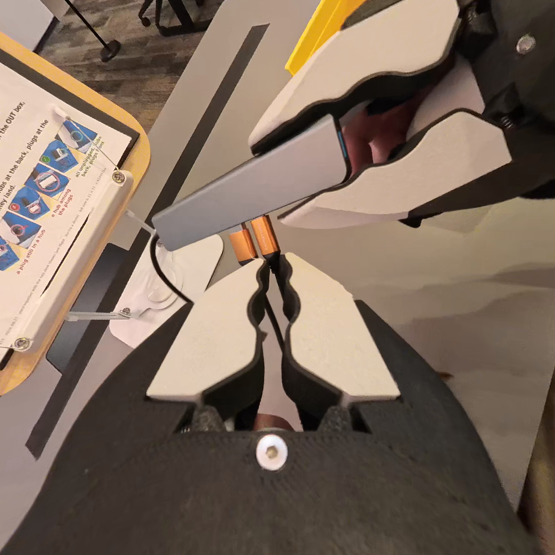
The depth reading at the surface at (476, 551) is 1.5 inches.
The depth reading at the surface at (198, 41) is 76.7 inches.
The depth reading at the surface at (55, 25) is 126.3 inches.
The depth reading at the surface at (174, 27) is 81.0 inches.
